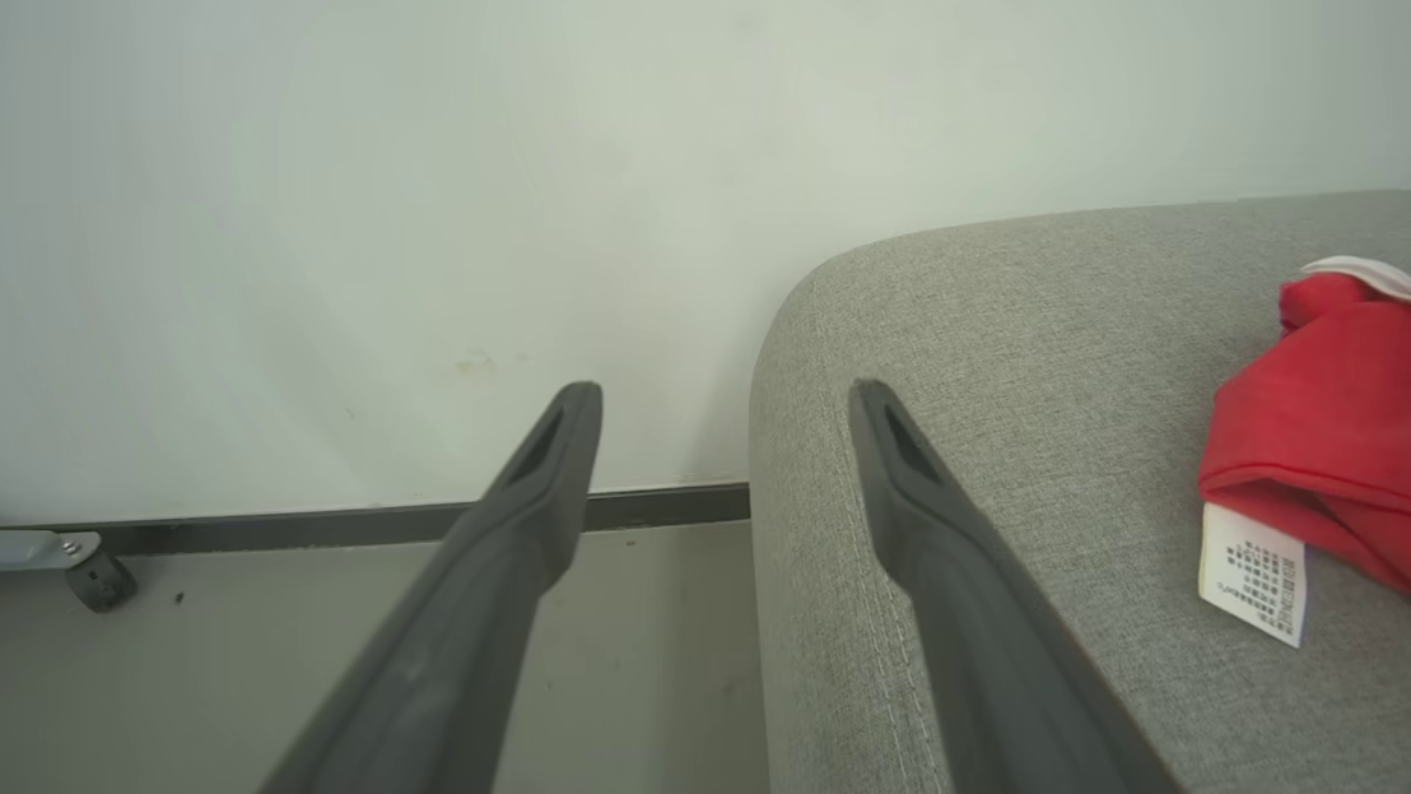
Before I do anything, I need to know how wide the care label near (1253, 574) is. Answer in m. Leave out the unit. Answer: 0.027
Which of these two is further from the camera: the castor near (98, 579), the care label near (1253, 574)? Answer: castor
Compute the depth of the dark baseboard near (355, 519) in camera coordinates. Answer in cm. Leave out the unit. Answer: 64.0
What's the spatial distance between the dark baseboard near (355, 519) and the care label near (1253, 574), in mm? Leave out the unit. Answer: 733
